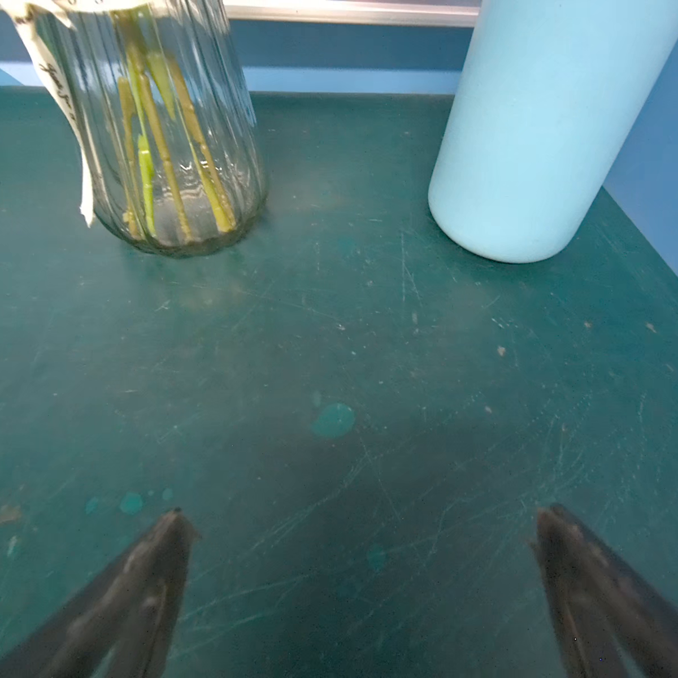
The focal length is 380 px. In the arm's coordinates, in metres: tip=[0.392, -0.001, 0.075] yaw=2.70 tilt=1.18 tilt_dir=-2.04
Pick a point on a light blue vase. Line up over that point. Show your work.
Light blue vase: at (564, 62)
Going straight down, the gripper lands at: (355, 586)
Gap right in the image ≈ 0.086 m
Gap up in the image ≈ 0.173 m
Image right, in the arm's axes = (cos(yaw), sin(yaw)) = (cos(2.70), sin(2.70)) = (-0.904, 0.427)
Image up, in the arm's axes = (-sin(yaw), cos(yaw)) = (-0.427, -0.904)
Move = gap right × image right + gap up × image up = 0.086 × (-0.904, 0.427) + 0.173 × (-0.427, -0.904) = (-0.152, -0.120) m
Target = tip + move = (0.392, -0.001) + (-0.152, -0.120) = (0.240, -0.121) m
Length of the move = √((-0.152)² + (-0.120)²) = 0.194 m
Lined up already (within 0.02 m)? 0.194 ≥ 0.02, so no
